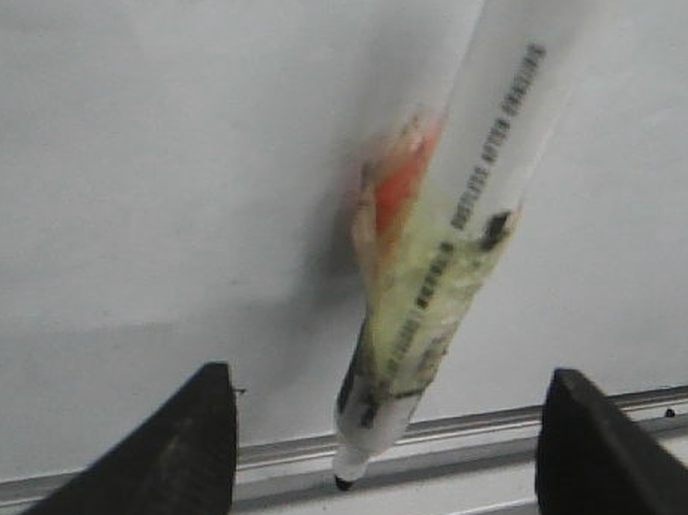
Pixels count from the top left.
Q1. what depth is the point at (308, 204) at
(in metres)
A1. Roughly 0.129 metres.

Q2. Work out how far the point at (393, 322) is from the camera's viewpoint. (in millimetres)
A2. Roughly 122 millimetres.

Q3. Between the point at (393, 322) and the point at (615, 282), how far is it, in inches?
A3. My estimate is 3.0 inches.

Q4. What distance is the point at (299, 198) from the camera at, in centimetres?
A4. It's roughly 12.8 centimetres from the lens.

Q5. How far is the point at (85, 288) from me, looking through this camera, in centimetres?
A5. It's 13.1 centimetres away.

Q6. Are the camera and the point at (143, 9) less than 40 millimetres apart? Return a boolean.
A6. False

